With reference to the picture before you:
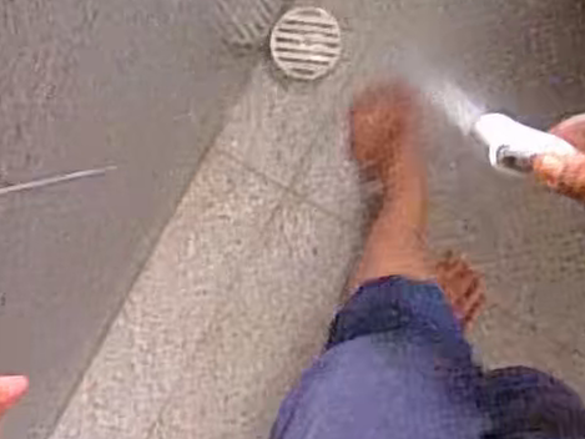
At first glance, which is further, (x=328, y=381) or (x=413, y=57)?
(x=413, y=57)

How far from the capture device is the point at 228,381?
1.113 m

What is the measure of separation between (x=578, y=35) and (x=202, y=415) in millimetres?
632

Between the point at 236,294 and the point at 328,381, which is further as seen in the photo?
the point at 236,294

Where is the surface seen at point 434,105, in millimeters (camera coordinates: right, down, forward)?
(164, -132, 1024)

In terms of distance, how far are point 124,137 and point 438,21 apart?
15.56 inches

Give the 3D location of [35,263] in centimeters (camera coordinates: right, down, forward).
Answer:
(-29.5, 4.9, 104.4)

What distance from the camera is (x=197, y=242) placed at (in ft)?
3.565

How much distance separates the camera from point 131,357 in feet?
3.601

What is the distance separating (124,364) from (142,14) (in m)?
0.416

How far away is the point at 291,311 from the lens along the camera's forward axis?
109.7cm

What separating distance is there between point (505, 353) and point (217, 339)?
34.3cm

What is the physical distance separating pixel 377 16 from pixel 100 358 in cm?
52.2

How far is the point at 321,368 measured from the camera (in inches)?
24.48

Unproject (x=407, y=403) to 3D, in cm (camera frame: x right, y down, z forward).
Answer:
(7.3, 11.5, 58.4)

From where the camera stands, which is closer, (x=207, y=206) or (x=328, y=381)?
(x=328, y=381)

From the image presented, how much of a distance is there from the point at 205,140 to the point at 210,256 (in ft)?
0.460

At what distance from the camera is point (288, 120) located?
3.490 feet

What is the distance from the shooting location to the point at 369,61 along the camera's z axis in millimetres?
1047

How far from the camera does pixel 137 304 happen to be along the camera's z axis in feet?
3.580

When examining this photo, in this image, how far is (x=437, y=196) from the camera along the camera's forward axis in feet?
3.421
